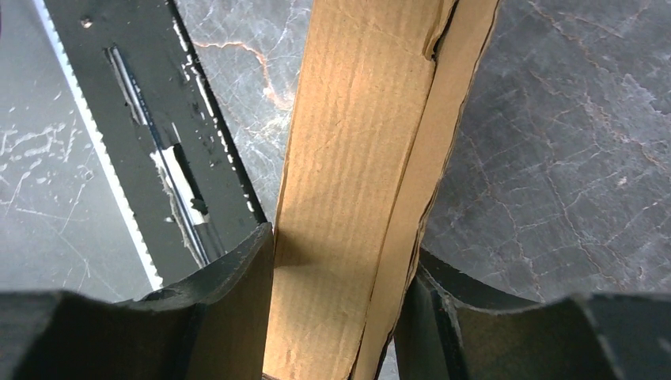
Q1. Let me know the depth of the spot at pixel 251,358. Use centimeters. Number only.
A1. 9.5

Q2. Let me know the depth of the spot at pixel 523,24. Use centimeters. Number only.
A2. 20.2

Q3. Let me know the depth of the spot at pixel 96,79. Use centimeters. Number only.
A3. 29.8

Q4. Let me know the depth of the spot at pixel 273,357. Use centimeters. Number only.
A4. 15.4

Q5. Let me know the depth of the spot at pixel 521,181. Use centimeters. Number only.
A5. 21.2

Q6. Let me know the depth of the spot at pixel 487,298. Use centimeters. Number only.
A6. 6.9

